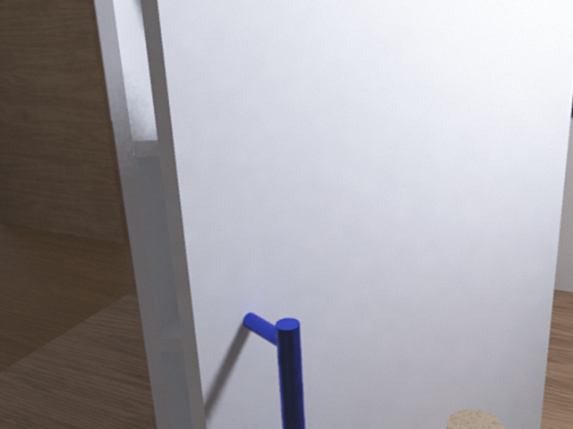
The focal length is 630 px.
Say the depth of pixel x=311, y=377.
Answer:
about 13.4 in
Is pixel x=379, y=340 or pixel x=177, y=162 the nearer one?
Answer:
pixel x=177, y=162
Distance, pixel x=506, y=399 to pixel x=379, y=340?
Answer:
about 7.2 in
I'd like the distance from the camera to pixel x=145, y=146.
Answer:
about 19.0 in
What's the camera depth reading for pixel x=390, y=283?
Answer:
about 14.3 in
Find the real distance, not the image one, between pixel x=390, y=283 and pixel x=177, y=162.
Answer:
about 6.3 in
Is pixel x=506, y=399 farther from the camera than pixel x=400, y=72, or is it the other way around?
Answer:
pixel x=506, y=399
